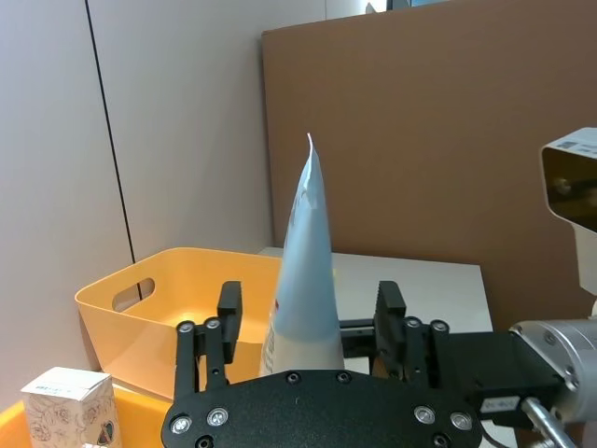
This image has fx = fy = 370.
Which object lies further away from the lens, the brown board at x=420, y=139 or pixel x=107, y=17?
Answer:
The brown board at x=420, y=139.
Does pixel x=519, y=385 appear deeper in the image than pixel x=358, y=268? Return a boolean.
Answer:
False
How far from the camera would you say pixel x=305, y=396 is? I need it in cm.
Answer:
12.9 centimeters.
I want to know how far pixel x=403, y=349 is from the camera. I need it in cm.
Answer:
15.4 centimeters.
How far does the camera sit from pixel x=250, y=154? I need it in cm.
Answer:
84.5 centimeters.
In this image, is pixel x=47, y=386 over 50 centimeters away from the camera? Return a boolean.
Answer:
False
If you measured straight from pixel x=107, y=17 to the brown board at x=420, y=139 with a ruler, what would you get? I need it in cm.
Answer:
56.4 centimeters.
